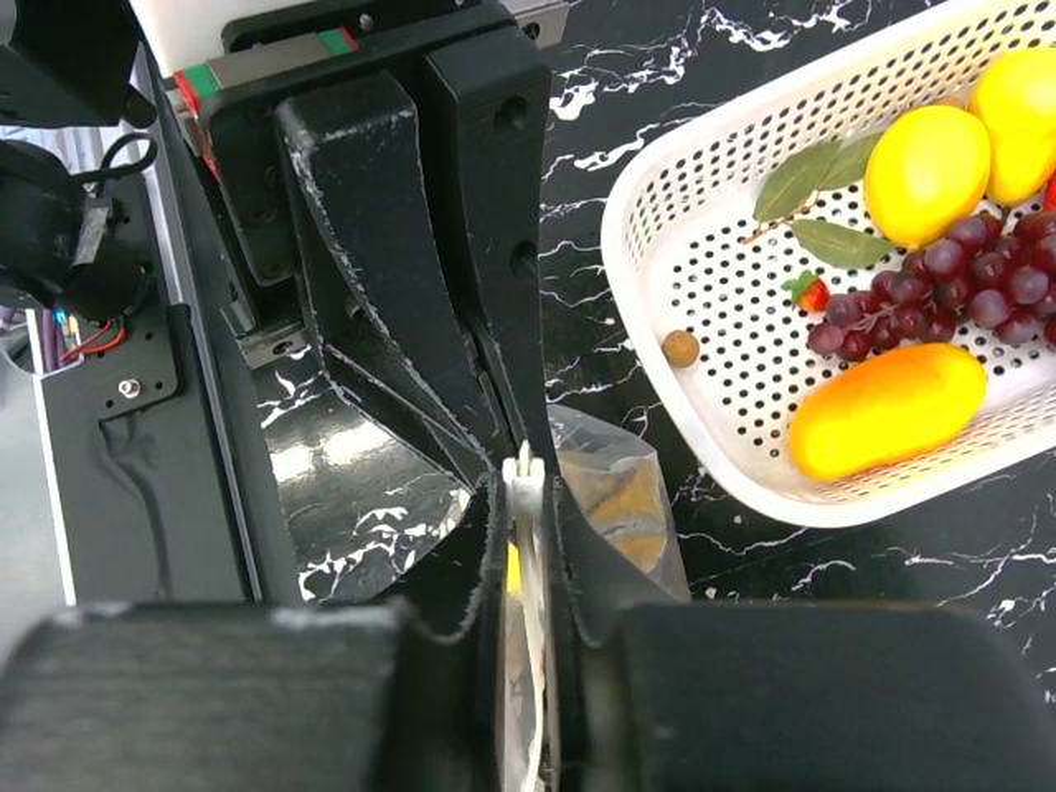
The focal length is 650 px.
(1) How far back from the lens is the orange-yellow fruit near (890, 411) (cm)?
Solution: about 35.0 centimeters
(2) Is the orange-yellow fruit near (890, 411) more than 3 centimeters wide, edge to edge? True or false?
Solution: true
